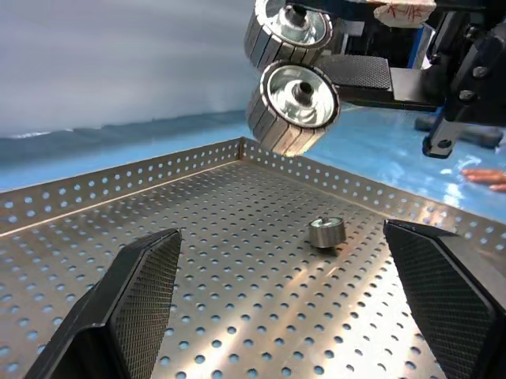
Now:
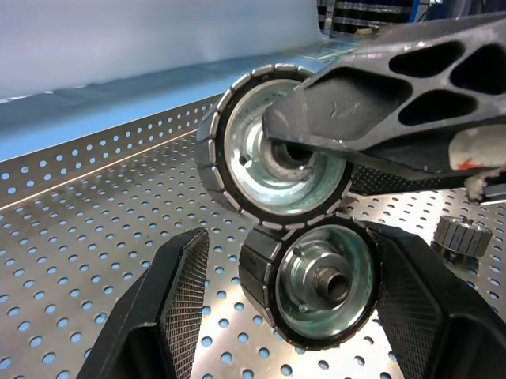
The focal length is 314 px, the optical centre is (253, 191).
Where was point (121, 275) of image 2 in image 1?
hidden
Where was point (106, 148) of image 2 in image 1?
[107, 186]
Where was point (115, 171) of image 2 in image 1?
[112, 208]
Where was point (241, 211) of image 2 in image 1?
moved
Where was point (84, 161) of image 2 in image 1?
[85, 196]
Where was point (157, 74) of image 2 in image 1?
[165, 121]
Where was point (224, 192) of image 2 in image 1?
moved
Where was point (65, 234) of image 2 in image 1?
[58, 263]
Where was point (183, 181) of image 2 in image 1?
[175, 221]
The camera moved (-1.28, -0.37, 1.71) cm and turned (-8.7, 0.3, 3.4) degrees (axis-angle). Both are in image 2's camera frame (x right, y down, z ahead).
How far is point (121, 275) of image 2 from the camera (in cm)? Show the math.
Same point in image 1: hidden, so can't triangulate
Depth ≈ 21.9 cm
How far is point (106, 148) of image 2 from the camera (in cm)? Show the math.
Same point in image 1: (107, 186)
Lens distortion: small
With the camera's turn undone = (107, 186) rotated by (8.7, -0.3, -3.4) degrees = (102, 147)
Parallax in x = 102 − 106 = -4 px, too small to triangulate
Depth ≈ 33.1 cm
